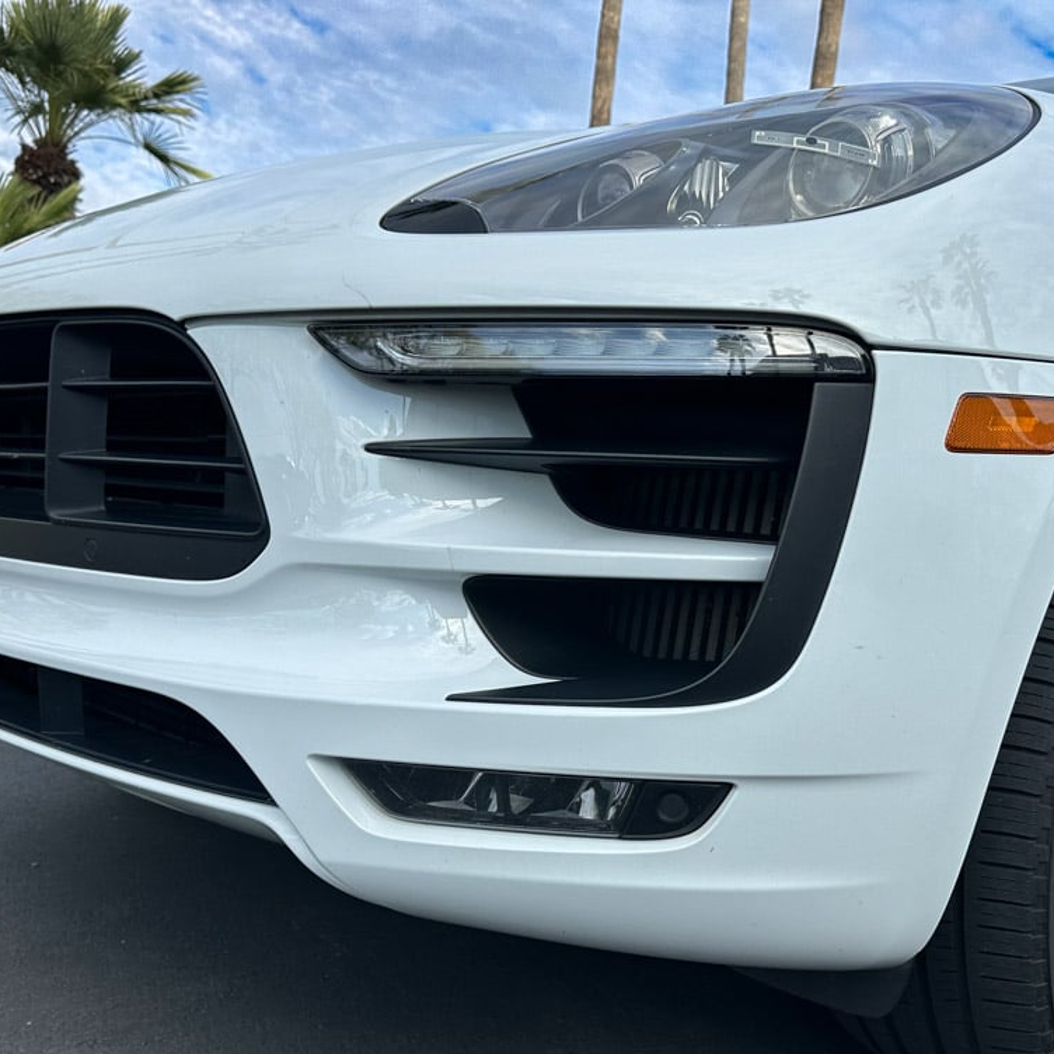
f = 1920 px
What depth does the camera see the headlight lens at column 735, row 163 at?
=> ~1.97 m
